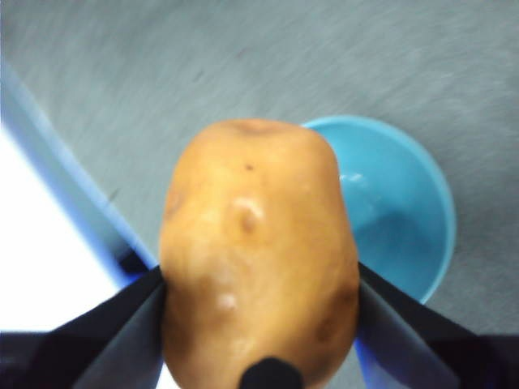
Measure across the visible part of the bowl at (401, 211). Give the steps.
Real size ≈ 10.7 cm
Edges: (360, 116), (433, 292)
Apparent size = √((433 - 360)² + (292 - 116)²) = 191 px
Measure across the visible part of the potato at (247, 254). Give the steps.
Real size ≈ 5.5 cm
Edges: (159, 254), (356, 254)
Apparent size = 356 - 159 = 197 px
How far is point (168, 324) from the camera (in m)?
0.10
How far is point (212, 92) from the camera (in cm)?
27.6
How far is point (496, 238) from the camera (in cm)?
25.3
